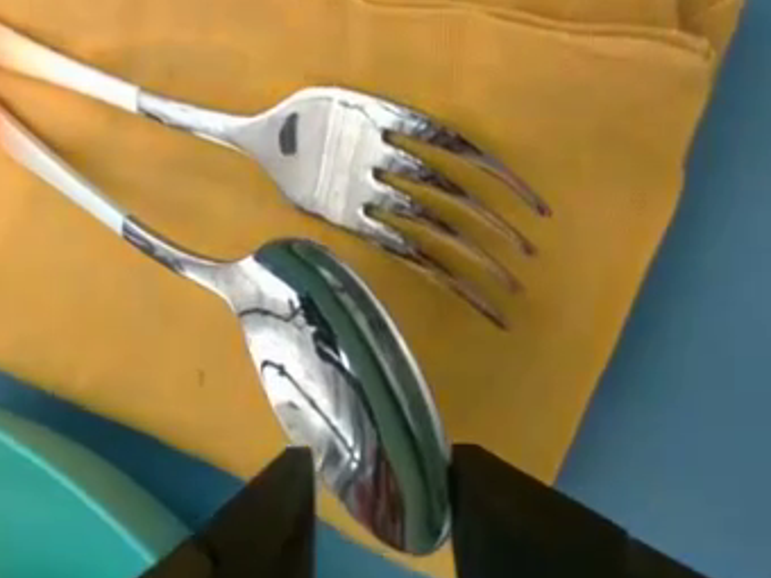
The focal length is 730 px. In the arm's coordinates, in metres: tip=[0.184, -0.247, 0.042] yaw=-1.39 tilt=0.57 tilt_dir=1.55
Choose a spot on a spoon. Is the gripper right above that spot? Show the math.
Spoon: pixel (339, 400)
Spot straight below the gripper: (378, 474)
Gap right in the image ~ -0.007 m
Gap up in the image ~ 0.010 m
Image right, in the arm's axes = (cos(yaw), sin(yaw)) = (cos(-1.39), sin(-1.39)) = (0.180, -0.984)
Image up, in the arm's axes = (-sin(yaw), cos(yaw)) = (0.984, 0.180)
Move = gap right * image right + gap up * image up = -0.007 * (0.180, -0.984) + 0.010 * (0.984, 0.180) = (0.009, 0.009) m
Target = tip + move = (0.184, -0.247) + (0.009, 0.009) = (0.193, -0.238) m
Length of the move = sqrt(0.009**2 + 0.009**2) = 0.013 m
Lined up (within 0.02 m)? 0.013 < 0.02, so yes
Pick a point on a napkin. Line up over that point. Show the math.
Napkin: pixel (261, 189)
Spot straight below the gripper: (378, 474)
Gap right in the image ~ -0.042 m
Gap up in the image ~ 0.040 m
Image right, in the arm's axes = (cos(yaw), sin(yaw)) = (cos(-1.39), sin(-1.39)) = (0.180, -0.984)
Image up, in the arm's axes = (-sin(yaw), cos(yaw)) = (0.984, 0.180)
Move = gap right * image right + gap up * image up = -0.042 * (0.180, -0.984) + 0.040 * (0.984, 0.180) = (0.032, 0.049) m
Target = tip + move = (0.184, -0.247) + (0.032, 0.049) = (0.216, -0.198) m
Length of the move = sqrt(0.032**2 + 0.049**2) = 0.059 m
Lined up before moving (within 0.02 m)? 0.059 >= 0.02, so no
